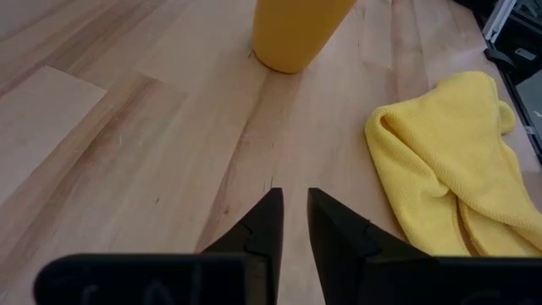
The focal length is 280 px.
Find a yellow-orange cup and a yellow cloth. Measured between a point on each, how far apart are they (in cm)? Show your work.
Yellow-orange cup: pixel (296, 24), depth ≈ 20.9 cm
Yellow cloth: pixel (445, 159), depth ≈ 22.0 cm
Offset across the image ≈ 15.9 cm
Depth offset = 22.0 − 20.9 = 1.1 cm
Straight-line distance = √(offset across the image² + depth offset²) = √(15.9² + 1.1²) = 15.9 cm
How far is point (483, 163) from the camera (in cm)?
23.1
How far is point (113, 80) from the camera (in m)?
0.188
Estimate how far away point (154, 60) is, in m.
0.210
